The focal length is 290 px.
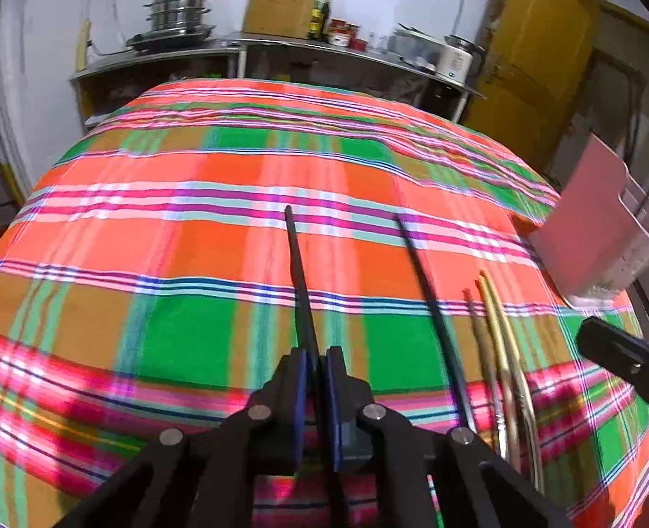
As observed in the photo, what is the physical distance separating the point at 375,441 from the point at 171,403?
0.272 ft

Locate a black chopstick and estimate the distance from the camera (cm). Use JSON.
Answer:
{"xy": [299, 282], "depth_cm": 14.8}

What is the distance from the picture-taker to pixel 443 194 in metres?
0.246

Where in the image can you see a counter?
(269, 48)

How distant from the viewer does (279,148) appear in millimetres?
229

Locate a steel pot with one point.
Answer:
[176, 11]

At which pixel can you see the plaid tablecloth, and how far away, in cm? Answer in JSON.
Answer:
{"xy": [176, 250], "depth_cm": 14.4}

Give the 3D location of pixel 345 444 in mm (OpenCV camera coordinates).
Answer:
(6, 48, 67)

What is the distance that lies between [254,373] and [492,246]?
0.210 meters

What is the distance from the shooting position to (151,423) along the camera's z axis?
8.8 centimetres

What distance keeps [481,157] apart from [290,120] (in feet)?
0.859

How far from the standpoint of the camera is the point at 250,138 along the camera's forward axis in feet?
0.769

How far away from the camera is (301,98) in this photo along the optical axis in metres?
0.379

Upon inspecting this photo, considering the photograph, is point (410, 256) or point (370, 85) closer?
point (410, 256)

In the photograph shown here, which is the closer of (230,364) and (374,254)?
(230,364)

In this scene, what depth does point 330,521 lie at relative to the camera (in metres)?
0.078

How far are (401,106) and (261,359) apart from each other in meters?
0.493

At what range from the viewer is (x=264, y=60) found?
1.092 meters

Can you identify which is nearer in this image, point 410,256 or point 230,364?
point 230,364

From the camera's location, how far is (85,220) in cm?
14.2

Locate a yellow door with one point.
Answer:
[531, 54]

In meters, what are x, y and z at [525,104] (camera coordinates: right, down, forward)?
(1.172, -0.944, 1.170)
